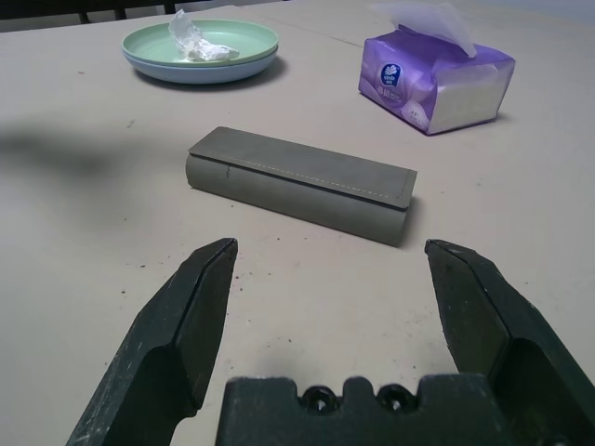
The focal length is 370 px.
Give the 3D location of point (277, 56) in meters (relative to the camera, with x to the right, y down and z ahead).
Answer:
(-0.023, -0.231, 0.504)

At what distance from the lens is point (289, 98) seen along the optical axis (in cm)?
38.8

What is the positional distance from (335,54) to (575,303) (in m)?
0.447

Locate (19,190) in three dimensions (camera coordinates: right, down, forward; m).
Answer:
(-0.184, -0.021, 0.241)

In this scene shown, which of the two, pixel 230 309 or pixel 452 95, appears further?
pixel 452 95

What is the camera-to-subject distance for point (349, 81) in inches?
17.34

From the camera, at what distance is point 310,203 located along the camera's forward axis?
0.756 ft

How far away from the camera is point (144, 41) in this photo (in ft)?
1.528

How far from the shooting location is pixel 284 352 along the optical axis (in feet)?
0.532

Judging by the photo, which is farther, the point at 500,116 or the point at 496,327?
the point at 500,116

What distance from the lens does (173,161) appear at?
0.282 metres

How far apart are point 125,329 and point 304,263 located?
9.6 cm

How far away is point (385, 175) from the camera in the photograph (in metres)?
0.234

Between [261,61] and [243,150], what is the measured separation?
8.28 inches

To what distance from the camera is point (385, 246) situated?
0.221m

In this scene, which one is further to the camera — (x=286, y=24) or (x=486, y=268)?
(x=286, y=24)

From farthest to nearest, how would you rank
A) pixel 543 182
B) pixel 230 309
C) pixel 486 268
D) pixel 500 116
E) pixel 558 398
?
pixel 500 116 > pixel 543 182 > pixel 230 309 > pixel 486 268 > pixel 558 398

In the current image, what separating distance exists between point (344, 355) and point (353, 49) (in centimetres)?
50.9

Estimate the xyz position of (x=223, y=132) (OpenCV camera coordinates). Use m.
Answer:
(-0.052, -0.066, 0.268)

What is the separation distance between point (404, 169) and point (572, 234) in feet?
0.387

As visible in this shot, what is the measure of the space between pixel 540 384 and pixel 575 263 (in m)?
0.188

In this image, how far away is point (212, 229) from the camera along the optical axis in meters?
0.224

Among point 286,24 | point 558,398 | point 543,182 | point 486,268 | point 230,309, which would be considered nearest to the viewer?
point 558,398
